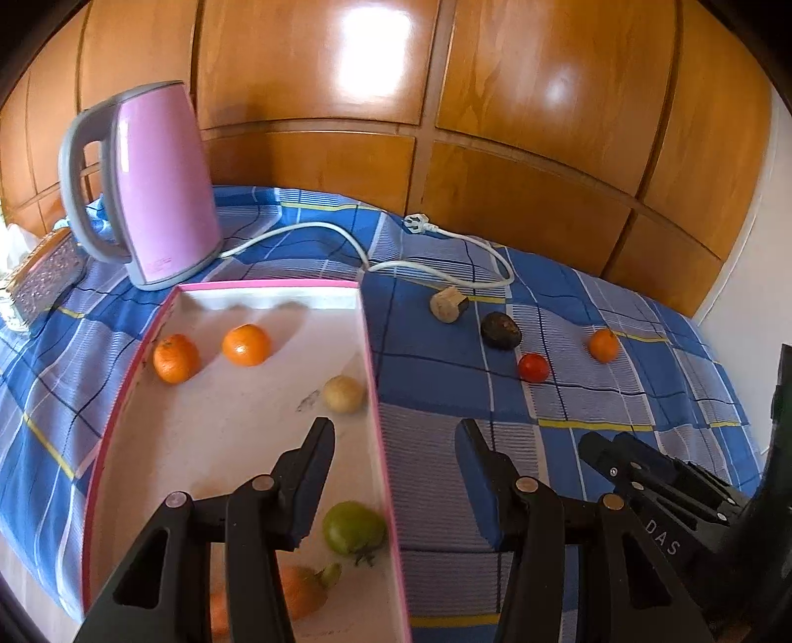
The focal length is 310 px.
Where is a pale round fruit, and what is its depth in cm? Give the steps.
Pixel: (342, 393)
Opposite edges: (323, 388), (363, 401)
Apparent size = sqrt((363 - 323)^2 + (401 - 388)^2) = 42 px
Actual size ≈ 2.8 cm
Depth = focal length * actual size / apparent size = 310 * 2.8 / 42 = 20.7 cm
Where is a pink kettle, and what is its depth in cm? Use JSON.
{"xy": [158, 197], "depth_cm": 21.8}
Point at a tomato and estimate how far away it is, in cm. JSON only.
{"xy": [534, 369], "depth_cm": 25.5}
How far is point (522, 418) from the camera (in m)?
0.233
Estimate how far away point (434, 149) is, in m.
0.371
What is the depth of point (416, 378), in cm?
24.8
